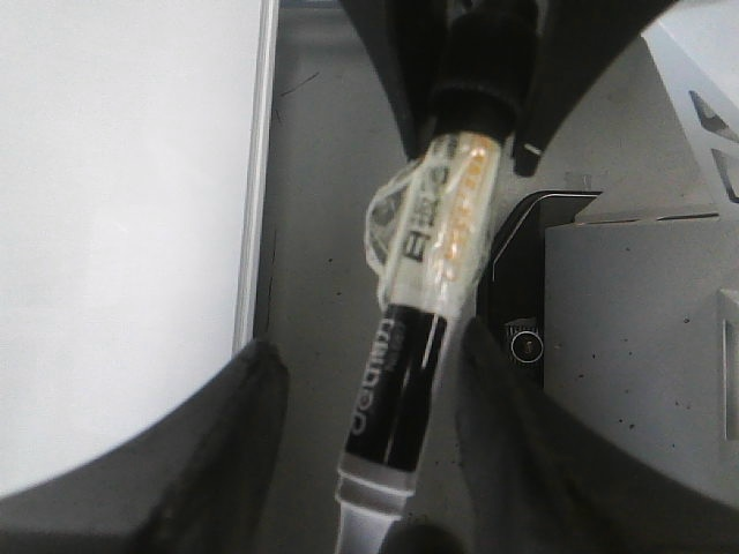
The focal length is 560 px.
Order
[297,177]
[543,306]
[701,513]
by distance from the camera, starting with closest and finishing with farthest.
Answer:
1. [701,513]
2. [543,306]
3. [297,177]

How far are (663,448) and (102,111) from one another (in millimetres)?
594

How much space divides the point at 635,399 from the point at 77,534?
677mm

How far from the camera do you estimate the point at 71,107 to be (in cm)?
33.4

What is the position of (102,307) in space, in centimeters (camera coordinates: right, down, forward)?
(-16.4, 3.4, 34.8)

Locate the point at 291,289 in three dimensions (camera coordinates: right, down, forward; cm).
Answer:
(-15.7, 7.5, 112.4)

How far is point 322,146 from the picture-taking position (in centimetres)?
115.0

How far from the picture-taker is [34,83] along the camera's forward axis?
318 mm

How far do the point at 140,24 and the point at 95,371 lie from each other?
0.727 ft

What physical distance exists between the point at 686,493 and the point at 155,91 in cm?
38.5

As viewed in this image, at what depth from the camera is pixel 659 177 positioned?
1071 mm

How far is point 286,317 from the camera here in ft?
3.671

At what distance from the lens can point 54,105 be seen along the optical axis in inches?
12.86

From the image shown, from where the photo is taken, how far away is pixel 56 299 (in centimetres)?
32.6

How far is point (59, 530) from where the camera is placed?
5.5 centimetres

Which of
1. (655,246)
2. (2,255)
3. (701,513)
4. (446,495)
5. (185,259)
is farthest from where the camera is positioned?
(446,495)

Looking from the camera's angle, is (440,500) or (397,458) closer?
(397,458)

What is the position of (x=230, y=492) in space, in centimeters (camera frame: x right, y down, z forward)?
(-2.0, 3.5, 8.2)

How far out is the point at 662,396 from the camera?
0.591 meters

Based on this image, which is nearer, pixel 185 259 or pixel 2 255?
pixel 2 255

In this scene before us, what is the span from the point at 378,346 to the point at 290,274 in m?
1.034

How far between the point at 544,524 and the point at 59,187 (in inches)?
13.16

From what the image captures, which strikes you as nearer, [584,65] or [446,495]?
[584,65]
